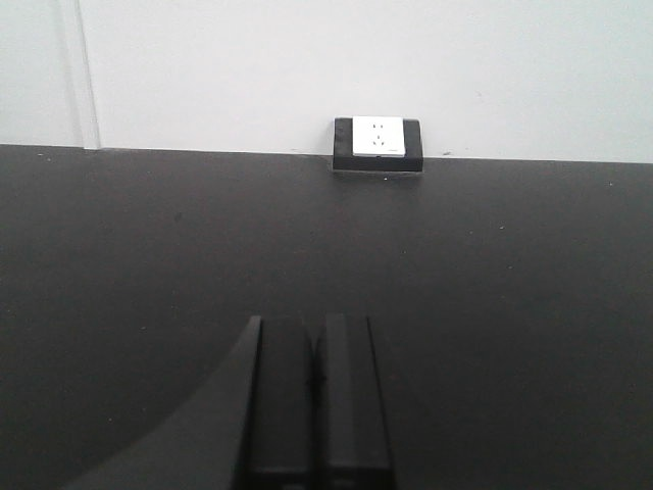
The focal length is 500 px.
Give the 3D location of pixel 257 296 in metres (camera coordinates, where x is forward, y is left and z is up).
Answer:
(0.463, 0.053, -0.066)

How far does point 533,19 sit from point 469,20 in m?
0.097

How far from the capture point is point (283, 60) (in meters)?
0.831

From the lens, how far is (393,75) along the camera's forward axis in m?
0.835

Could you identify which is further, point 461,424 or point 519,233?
point 519,233

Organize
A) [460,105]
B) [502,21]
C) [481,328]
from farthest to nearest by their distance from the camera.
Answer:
[460,105]
[502,21]
[481,328]

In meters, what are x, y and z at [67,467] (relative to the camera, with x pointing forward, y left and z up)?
(0.291, 0.141, -0.138)

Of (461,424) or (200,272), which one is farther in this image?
(200,272)

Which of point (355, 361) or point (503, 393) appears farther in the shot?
point (503, 393)

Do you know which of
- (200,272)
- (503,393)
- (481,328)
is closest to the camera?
(503,393)

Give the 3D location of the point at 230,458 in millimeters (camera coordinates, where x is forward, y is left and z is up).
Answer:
(69, 12, -32)

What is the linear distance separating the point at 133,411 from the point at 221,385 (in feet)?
0.907

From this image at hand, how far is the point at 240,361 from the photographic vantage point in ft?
0.322

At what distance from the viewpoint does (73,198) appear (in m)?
0.676

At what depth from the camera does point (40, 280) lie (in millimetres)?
479

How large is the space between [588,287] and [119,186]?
601 mm

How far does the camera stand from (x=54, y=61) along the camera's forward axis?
83.4 centimetres

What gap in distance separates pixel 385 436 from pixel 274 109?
825 mm

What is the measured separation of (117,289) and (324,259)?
0.671 feet

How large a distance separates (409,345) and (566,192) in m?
0.468

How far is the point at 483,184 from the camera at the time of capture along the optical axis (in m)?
0.768

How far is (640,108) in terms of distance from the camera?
2.752 feet

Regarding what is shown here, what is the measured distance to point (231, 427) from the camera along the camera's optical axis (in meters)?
0.077
